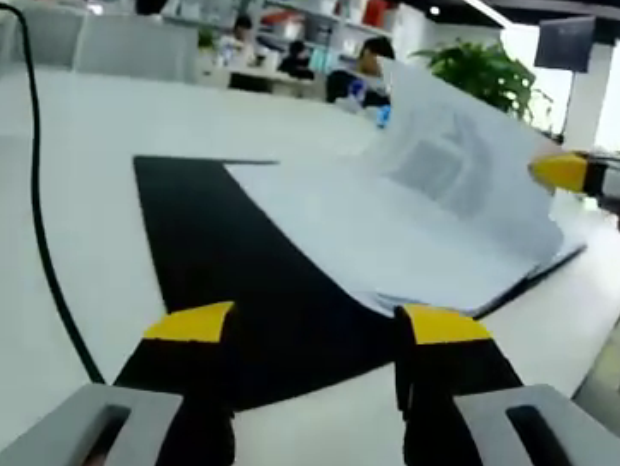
**What's the camera's distance to pixel x=487, y=52?
A. 193 centimetres
B. 47 centimetres
C. 120 centimetres
D. 75 centimetres**
D. 75 centimetres

**What's the camera's distance to the bound document near x=389, y=227?
A. 48 centimetres
B. 34 centimetres**
B. 34 centimetres

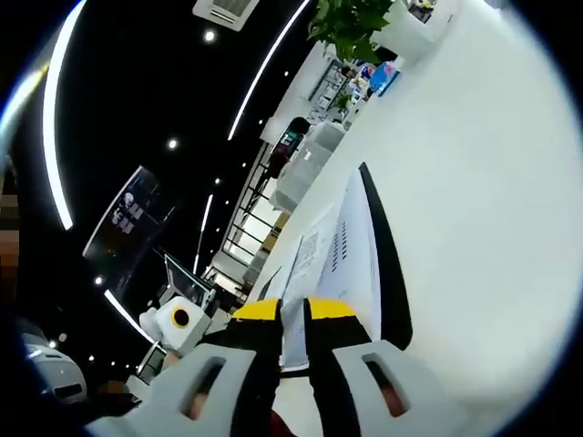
**What's the camera's distance to the lifted page near x=351, y=245?
A. 72 centimetres
B. 18 centimetres
C. 36 centimetres**
B. 18 centimetres

**What's the camera's distance to pixel x=371, y=108?
A. 63 centimetres
B. 21 centimetres
C. 31 centimetres
D. 44 centimetres**
A. 63 centimetres

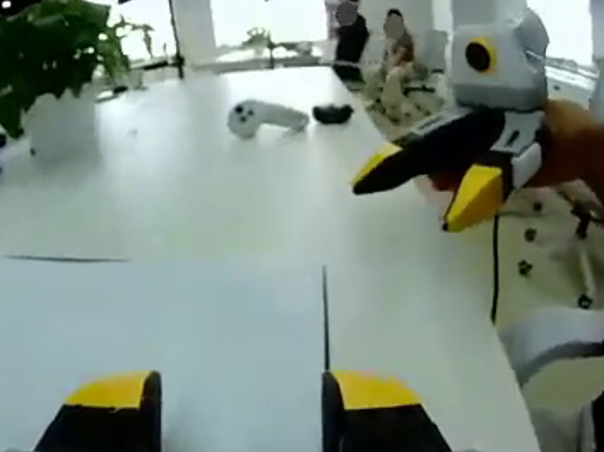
**What's the camera's distance to the white controller near x=266, y=117?
A. 56 centimetres
B. 29 centimetres**
A. 56 centimetres

**What's the camera's distance to pixel x=139, y=333?
A. 35 centimetres
B. 10 centimetres
C. 66 centimetres
D. 19 centimetres**
D. 19 centimetres

